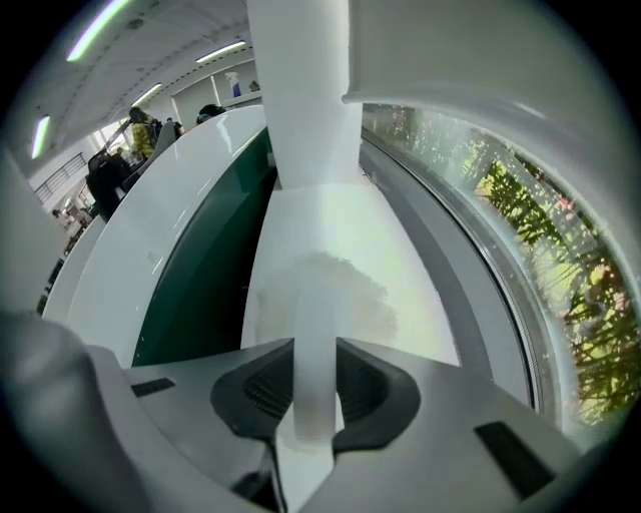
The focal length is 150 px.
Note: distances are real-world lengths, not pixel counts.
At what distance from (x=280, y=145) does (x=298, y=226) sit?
0.668ft

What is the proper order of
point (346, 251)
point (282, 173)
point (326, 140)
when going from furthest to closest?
point (282, 173) > point (326, 140) > point (346, 251)

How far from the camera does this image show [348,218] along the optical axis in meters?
0.300

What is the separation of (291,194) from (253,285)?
250mm

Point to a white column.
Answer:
(294, 91)

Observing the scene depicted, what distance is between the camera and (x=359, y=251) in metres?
0.249

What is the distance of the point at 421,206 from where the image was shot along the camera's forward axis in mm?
246

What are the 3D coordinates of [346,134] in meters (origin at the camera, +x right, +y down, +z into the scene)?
(0.060, -0.284, 0.281)

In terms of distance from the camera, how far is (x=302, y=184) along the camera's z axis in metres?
0.379

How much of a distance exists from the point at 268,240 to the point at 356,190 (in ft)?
0.823

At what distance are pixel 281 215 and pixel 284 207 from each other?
0.029 m

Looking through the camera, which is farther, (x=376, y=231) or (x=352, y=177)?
(x=352, y=177)

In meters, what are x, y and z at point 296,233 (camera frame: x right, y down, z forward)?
(-0.042, -0.051, 0.282)

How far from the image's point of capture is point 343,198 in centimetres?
34.1

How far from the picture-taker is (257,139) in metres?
0.340

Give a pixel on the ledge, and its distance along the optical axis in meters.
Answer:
[341, 226], 0.287 meters

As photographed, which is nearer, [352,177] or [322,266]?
[322,266]

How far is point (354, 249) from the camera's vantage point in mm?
253

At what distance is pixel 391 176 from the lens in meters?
0.314

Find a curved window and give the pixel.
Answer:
(520, 230)
